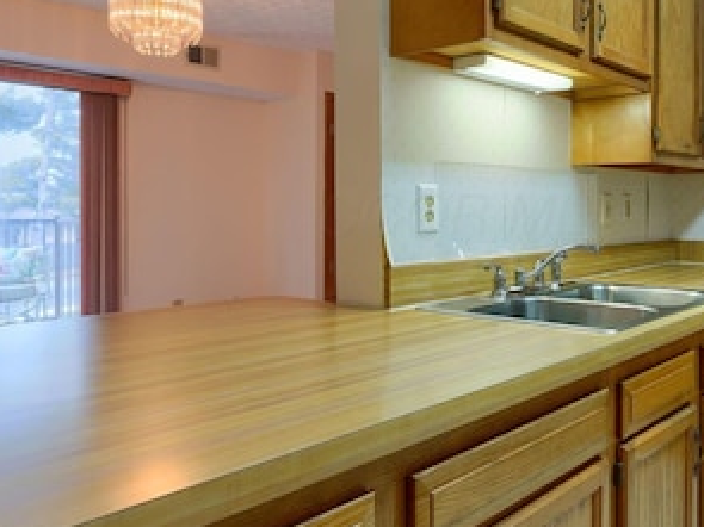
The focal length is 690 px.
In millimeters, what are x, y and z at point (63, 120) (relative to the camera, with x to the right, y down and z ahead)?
(-1861, -973, 4945)

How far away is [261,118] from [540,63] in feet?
14.6

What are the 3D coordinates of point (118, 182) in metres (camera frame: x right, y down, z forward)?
(-1.57, -0.58, 5.13)

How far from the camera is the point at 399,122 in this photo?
1.64m

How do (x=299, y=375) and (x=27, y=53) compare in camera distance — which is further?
(x=27, y=53)

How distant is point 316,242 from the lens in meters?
5.56

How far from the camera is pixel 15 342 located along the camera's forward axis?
4.49 ft

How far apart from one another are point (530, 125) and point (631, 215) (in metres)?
0.79

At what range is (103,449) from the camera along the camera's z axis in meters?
0.74

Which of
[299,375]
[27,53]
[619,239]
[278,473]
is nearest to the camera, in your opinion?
[278,473]

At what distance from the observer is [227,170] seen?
571 centimetres

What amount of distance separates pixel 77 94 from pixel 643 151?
13.3 feet

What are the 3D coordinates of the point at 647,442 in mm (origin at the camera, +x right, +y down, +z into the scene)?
(595, 358, 1331)

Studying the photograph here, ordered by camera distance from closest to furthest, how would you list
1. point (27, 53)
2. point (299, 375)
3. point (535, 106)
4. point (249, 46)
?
point (299, 375) < point (535, 106) < point (27, 53) < point (249, 46)

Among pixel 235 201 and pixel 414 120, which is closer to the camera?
pixel 414 120

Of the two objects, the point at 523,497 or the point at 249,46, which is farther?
the point at 249,46

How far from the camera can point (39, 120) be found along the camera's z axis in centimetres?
485

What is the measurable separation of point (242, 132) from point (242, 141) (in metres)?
0.08

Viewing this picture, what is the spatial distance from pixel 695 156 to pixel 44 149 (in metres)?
4.14

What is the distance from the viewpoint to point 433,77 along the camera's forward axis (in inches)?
67.5

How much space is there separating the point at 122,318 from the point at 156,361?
52cm

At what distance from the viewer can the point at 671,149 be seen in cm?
212

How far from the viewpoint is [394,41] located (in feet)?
5.20
